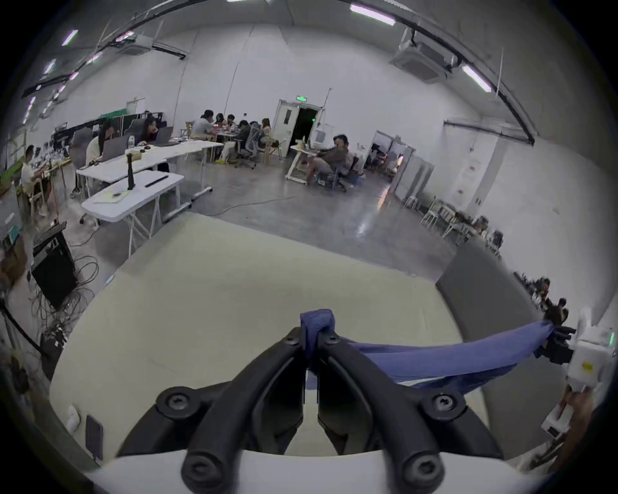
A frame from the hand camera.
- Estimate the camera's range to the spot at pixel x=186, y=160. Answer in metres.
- 3.590 m.
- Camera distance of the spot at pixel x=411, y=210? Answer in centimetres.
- 566.2 cm.
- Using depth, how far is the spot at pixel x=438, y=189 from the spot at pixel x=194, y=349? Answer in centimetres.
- 850.5 cm.
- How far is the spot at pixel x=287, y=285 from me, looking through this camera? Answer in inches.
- 33.9 in.
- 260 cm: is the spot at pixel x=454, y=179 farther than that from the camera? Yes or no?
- Yes.
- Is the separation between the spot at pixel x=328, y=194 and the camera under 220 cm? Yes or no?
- No.
